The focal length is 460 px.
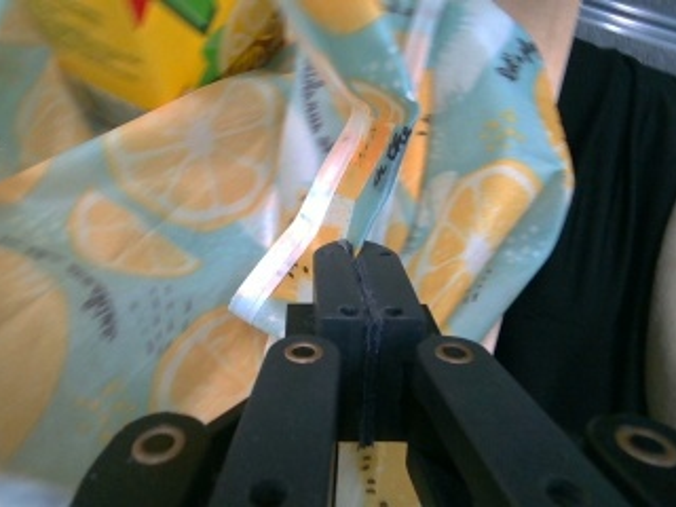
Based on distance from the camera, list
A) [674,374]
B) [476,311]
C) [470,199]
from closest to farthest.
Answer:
[476,311] < [470,199] < [674,374]

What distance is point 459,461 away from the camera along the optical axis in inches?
2.29

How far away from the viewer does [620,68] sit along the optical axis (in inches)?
10.65

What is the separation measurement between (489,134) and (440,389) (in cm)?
9.3

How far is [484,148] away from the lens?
0.442ft

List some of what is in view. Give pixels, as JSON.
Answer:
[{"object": "carton", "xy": [153, 41]}]

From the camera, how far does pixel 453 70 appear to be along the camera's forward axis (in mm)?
138

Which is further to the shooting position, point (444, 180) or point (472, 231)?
point (444, 180)

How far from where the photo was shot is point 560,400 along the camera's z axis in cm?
19.2

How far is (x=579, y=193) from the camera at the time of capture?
9.04 inches

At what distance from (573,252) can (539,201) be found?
96 mm

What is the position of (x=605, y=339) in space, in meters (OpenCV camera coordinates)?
(0.113, 0.036, 0.202)

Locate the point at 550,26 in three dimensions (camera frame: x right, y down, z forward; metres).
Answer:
(0.081, -0.087, 0.181)

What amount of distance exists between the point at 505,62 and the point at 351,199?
0.063 m

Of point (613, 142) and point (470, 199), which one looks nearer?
point (470, 199)

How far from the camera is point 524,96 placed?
0.135 m

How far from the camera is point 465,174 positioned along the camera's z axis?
0.136 meters

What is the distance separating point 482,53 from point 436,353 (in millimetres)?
99
